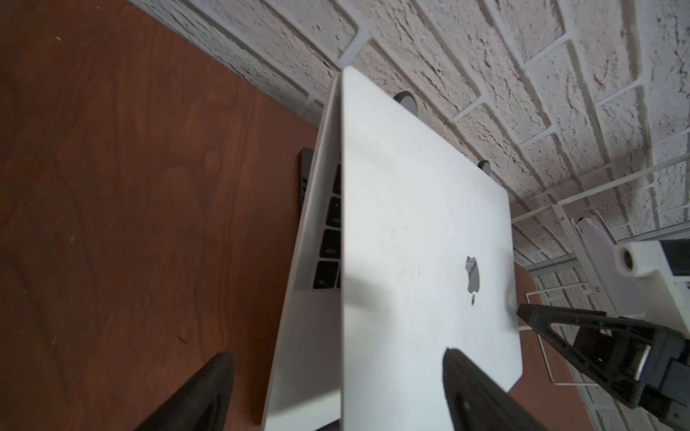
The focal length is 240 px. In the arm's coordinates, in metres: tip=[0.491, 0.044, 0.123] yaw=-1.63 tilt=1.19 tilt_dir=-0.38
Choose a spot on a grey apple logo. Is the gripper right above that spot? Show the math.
Grey apple logo: pixel (470, 265)
Going straight down, the gripper lands at: (267, 371)
Offset right in the picture ≈ 0.146 m
Offset up in the picture ≈ 0.079 m
Picture right, in the arm's axes = (cos(yaw), sin(yaw)) = (cos(-1.63), sin(-1.63)) = (-0.059, -0.998)
Picture up, in the arm's axes = (-sin(yaw), cos(yaw)) = (0.998, -0.059)
Move = offset right × picture right + offset up × picture up = 0.146 × (-0.059, -0.998) + 0.079 × (0.998, -0.059) = (0.070, -0.150) m
New position = tip + move = (0.491, 0.044) + (0.070, -0.150) = (0.561, -0.106) m
Distance to move = √(0.070² + (-0.150)²) = 0.166 m
Lined up (within 0.02 m)? 0.166 ≥ 0.02, so no
